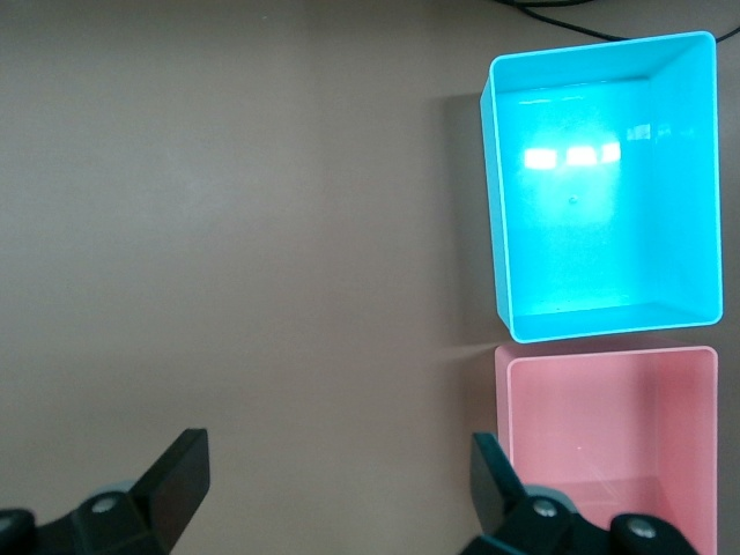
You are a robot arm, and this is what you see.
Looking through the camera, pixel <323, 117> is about 23.0 inches away.
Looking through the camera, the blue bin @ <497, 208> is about 20.5 inches away.
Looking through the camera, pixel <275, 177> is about 23.4 inches away.
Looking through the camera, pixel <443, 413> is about 24.3 inches away.
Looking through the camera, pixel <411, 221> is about 23.4 inches away.
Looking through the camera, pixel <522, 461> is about 24.4 inches away.
